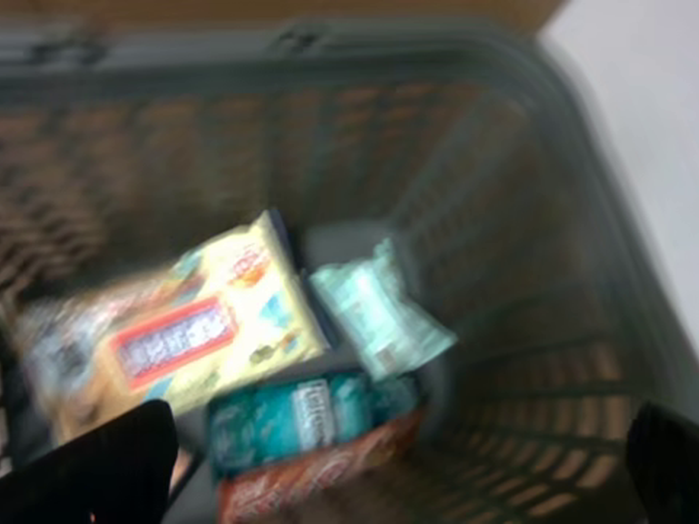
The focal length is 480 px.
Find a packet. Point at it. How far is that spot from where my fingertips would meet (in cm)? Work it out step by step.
Where the fingertips would meet: at (394, 430), depth: about 9.5 cm
Packet: at (178, 334), depth: about 37.2 cm
Ahead = object depth - fingertip depth = 37.2 - 9.5 = 27.7 cm
Right of the fingertips: about -17.3 cm
Down from the fingertips: about 2.2 cm
Distance = sqrt(ahead^2 + right^2 + down^2) = sqrt(27.7^2 + (-17.3)^2 + 2.2^2) = 32.7 cm
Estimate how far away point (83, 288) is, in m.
0.40
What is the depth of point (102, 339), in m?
0.35
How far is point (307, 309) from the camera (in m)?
0.43
